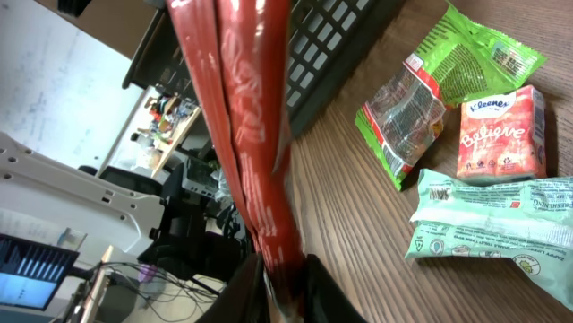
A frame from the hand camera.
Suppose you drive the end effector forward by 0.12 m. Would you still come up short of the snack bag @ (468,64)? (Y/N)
Y
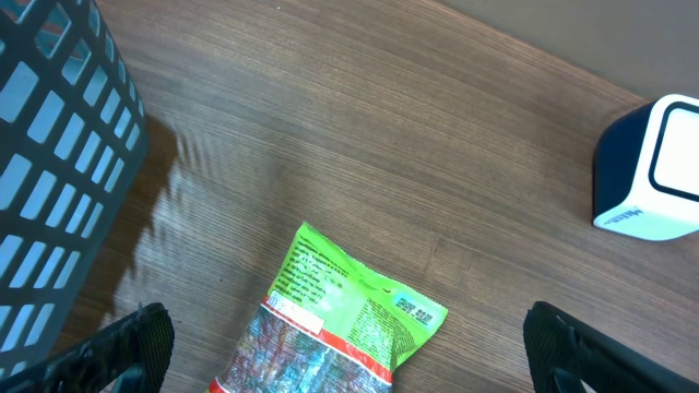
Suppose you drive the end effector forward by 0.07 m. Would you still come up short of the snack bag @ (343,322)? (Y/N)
Y
